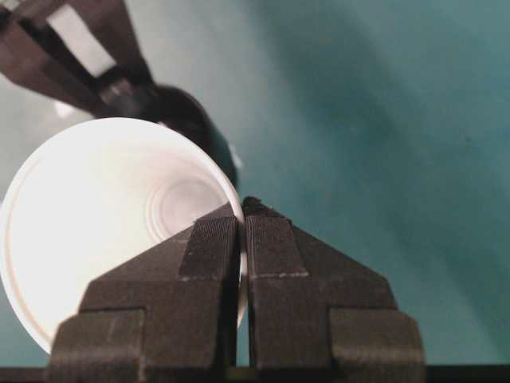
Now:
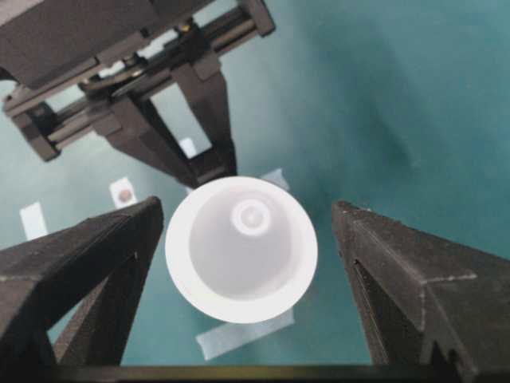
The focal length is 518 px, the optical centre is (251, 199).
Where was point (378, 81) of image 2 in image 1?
[316, 52]
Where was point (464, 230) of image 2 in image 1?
[403, 185]
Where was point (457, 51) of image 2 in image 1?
[387, 18]
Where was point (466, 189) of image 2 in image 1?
[402, 146]
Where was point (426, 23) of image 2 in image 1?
out of view
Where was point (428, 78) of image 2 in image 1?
[362, 46]
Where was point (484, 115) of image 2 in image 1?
[415, 76]
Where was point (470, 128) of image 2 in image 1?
[403, 89]
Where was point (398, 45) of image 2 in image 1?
[333, 17]
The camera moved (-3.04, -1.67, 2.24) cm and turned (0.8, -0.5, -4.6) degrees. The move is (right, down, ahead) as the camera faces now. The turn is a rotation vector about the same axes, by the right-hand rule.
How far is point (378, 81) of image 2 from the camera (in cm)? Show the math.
Match in image 1: (316, 52)
Lens distortion: small
Corrected for the turn = (316, 52) rotated by (-0.8, 0.5, 4.6) degrees = (332, 65)
Parallax in x = 332 - 378 = -46 px
Pixels from centre = 332 - 251 = 81 px
Depth = (focal length * move right - pixels from centre * move ahead) / parallax = (518 * (-3.04) - 81 * 2.24) / (-46) = (-1574.72 - 181.44) / (-46) = -1756.16 / (-46) = 38.2 cm
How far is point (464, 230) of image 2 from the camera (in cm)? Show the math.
Match in image 1: (403, 185)
Lens distortion: small
Corrected for the turn = (403, 185) rotated by (-0.8, 0.5, 4.6) degrees = (408, 205)
Parallax in x = 408 - 464 = -56 px
Pixels from centre = 408 - 251 = 157 px
Depth = (focal length * move right - pixels from centre * move ahead) / parallax = (518 * (-3.04) - 157 * 2.24) / (-56) = (-1574.72 - 351.68) / (-56) = -1926.4 / (-56) = 34.4 cm
